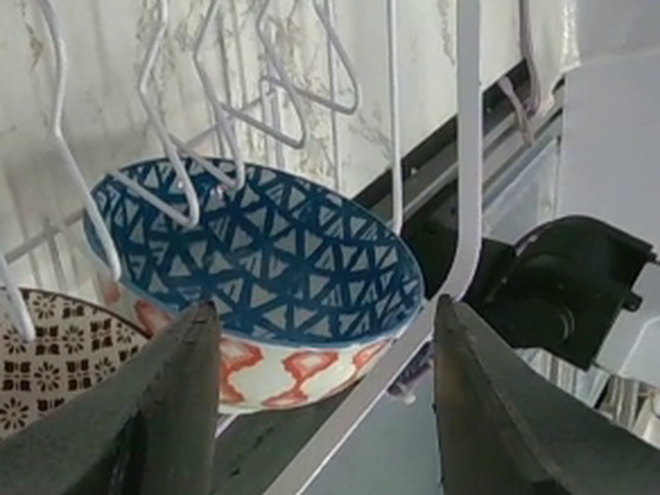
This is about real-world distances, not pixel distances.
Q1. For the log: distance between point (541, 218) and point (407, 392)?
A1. About 0.275 metres, straight-line.

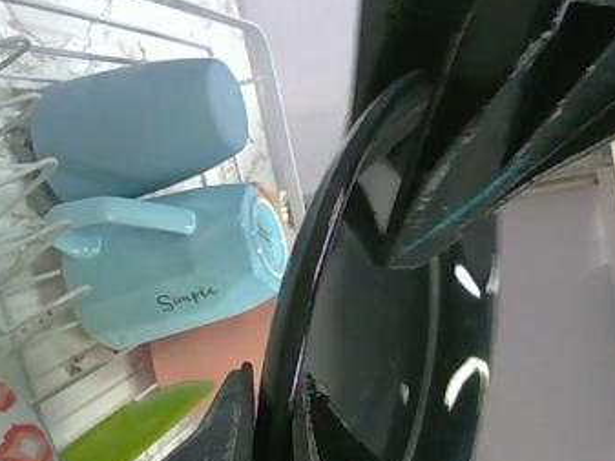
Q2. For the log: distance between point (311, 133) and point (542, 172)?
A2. About 0.635 metres, straight-line.

